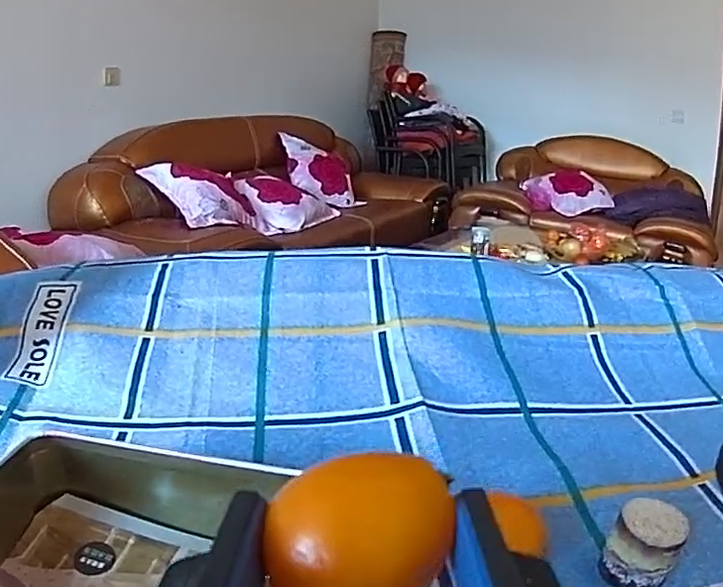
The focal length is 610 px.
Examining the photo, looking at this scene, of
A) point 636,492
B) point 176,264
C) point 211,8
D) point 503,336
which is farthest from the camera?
point 211,8

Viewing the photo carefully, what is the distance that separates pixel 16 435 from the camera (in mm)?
300

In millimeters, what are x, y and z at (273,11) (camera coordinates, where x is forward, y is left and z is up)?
(3397, 529, 1732)

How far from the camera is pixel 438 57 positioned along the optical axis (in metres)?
4.30

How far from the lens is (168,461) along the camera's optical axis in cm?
22.6

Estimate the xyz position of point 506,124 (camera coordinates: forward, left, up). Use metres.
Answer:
(4.195, -1.040, 1.237)

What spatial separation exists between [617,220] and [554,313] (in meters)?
3.09

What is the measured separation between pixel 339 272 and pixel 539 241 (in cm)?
183.6

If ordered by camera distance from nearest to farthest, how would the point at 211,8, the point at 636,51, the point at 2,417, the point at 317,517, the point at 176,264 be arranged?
the point at 317,517 < the point at 2,417 < the point at 176,264 < the point at 211,8 < the point at 636,51

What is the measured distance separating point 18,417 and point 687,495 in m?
0.38

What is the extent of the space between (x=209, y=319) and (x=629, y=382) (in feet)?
0.95

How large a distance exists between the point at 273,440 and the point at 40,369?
6.73 inches

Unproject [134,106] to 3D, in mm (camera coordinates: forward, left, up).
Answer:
(2673, 1077, 914)

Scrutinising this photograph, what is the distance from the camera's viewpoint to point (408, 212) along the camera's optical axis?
124.15 inches

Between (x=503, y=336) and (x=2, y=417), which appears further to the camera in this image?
(x=503, y=336)

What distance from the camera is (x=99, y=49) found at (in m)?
2.42

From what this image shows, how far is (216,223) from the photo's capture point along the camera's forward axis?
88.18 inches

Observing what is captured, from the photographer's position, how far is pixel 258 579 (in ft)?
0.32

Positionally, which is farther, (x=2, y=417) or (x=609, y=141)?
(x=609, y=141)

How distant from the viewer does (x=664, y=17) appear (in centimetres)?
351.7

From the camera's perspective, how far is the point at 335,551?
0.10 meters

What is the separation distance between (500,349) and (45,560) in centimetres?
29.8

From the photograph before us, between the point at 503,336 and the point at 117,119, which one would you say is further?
the point at 117,119
